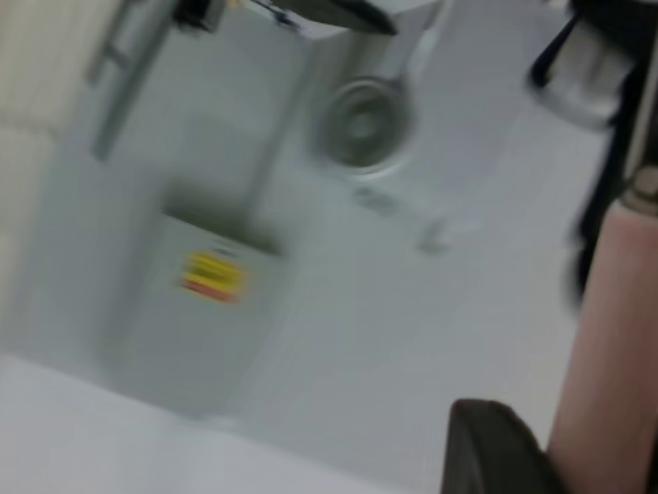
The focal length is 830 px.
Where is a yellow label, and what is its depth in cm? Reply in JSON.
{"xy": [211, 275], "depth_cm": 429.1}
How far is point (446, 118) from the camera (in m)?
3.485
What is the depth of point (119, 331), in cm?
437.5
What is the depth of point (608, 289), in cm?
10.3
